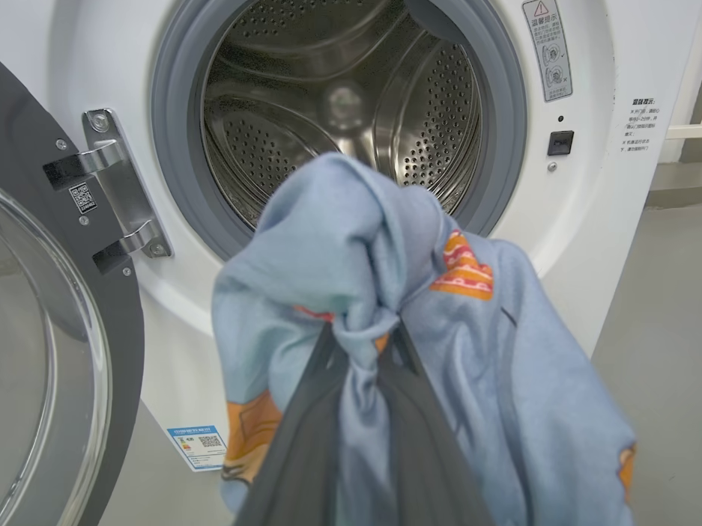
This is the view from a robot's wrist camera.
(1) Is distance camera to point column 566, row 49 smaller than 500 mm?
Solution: yes
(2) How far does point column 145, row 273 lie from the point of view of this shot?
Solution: 15 in
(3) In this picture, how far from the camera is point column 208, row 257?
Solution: 15 in
